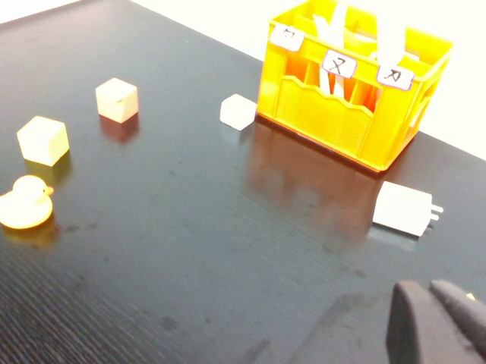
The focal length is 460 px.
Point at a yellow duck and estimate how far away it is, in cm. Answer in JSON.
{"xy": [26, 202], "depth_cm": 42.9}
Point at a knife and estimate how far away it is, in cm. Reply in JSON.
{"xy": [391, 30], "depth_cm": 50.8}
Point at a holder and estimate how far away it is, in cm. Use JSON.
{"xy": [334, 114], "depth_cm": 56.0}
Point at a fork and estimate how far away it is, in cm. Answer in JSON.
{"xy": [332, 23], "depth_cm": 55.9}
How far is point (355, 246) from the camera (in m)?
0.48
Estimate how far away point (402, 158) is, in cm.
60.8
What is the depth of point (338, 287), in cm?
44.0
